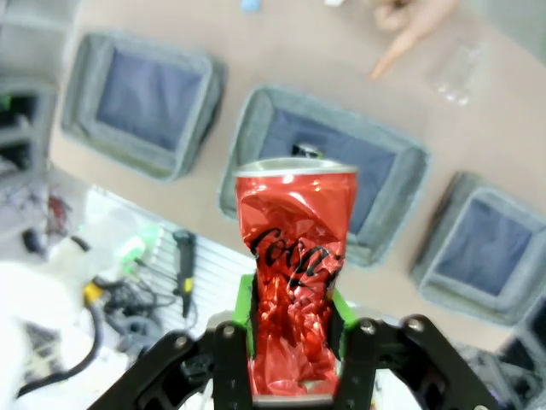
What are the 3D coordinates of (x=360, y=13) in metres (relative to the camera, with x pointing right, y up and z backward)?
(0.146, 0.327, -0.428)

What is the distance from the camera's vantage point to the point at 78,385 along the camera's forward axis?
2.524ft

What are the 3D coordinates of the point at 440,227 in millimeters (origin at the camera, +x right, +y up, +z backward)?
(284, -26, -473)

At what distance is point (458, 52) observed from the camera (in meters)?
0.415

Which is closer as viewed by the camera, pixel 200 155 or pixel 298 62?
pixel 298 62

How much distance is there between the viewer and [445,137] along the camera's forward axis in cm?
46.8

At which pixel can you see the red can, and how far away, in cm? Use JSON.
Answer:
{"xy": [295, 248], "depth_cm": 13.0}

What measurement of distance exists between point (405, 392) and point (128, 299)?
0.802 meters

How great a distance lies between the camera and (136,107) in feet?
1.752

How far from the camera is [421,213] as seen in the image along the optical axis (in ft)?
1.691

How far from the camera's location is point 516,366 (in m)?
1.312

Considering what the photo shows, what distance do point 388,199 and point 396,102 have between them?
16.3 cm

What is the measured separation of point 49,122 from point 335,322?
200.5cm

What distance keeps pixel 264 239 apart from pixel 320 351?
60 millimetres

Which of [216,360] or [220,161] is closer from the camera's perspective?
[216,360]

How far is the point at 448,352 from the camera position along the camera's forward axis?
8.7 centimetres

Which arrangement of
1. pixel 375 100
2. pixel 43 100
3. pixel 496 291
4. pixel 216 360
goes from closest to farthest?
1. pixel 216 360
2. pixel 375 100
3. pixel 496 291
4. pixel 43 100

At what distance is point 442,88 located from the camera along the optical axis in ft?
1.450
